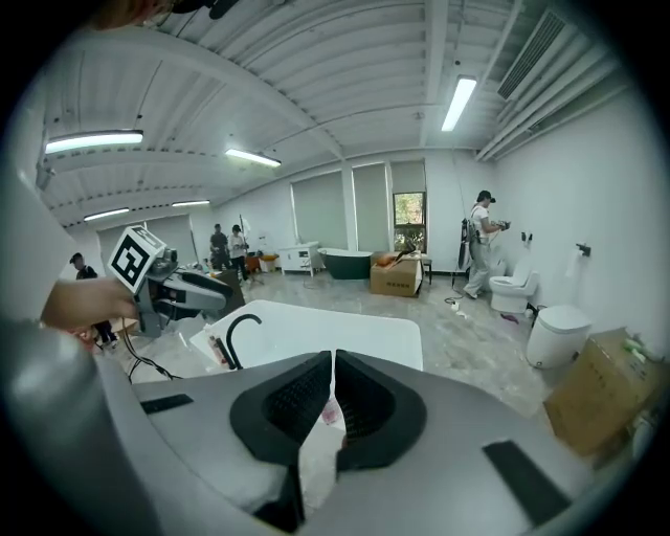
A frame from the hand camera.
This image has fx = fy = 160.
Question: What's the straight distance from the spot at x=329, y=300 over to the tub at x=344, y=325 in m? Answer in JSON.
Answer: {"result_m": 1.57}

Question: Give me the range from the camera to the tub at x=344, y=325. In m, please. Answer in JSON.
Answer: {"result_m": 1.09}

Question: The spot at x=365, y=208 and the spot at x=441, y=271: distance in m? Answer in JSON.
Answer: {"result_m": 2.32}

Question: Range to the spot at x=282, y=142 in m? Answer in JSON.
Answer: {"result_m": 2.28}

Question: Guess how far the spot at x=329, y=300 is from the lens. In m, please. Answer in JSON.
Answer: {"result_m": 2.64}

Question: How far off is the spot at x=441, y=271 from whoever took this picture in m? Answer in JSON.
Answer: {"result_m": 3.26}

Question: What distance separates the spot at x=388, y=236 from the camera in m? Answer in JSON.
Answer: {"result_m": 3.63}

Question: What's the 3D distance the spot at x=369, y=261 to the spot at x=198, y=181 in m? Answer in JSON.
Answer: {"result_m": 4.56}

